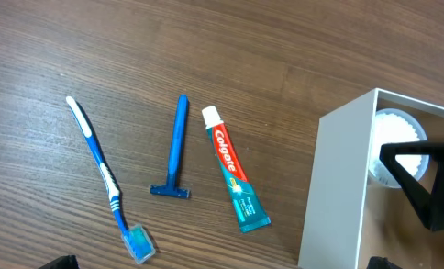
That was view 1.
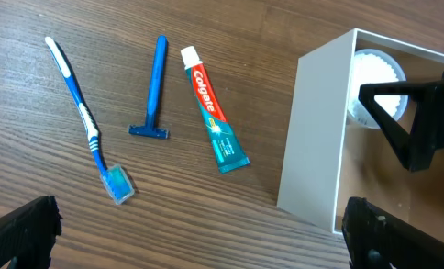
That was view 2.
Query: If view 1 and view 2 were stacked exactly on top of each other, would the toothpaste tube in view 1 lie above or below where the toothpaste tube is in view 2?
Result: below
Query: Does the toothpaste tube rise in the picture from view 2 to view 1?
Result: no
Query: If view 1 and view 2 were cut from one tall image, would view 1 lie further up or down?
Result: up
